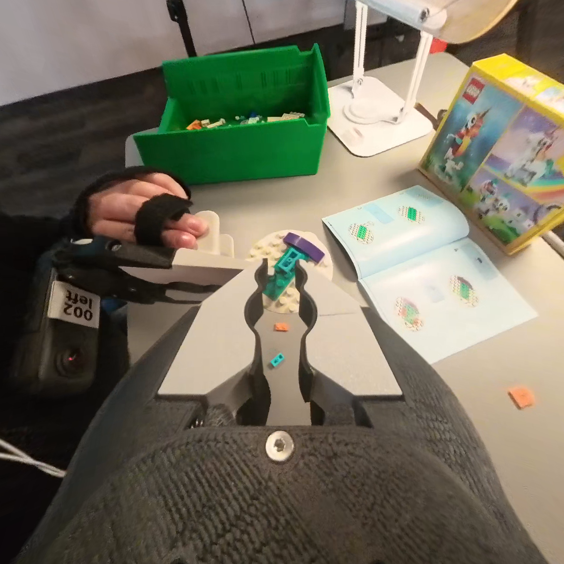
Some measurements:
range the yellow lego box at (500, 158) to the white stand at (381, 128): 23 cm
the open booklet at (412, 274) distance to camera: 32 cm
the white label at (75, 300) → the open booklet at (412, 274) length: 36 cm
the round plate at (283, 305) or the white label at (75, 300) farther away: the white label
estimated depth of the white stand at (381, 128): 45 cm
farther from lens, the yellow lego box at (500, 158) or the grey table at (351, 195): the grey table
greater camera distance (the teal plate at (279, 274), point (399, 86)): point (399, 86)
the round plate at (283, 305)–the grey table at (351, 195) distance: 30 cm
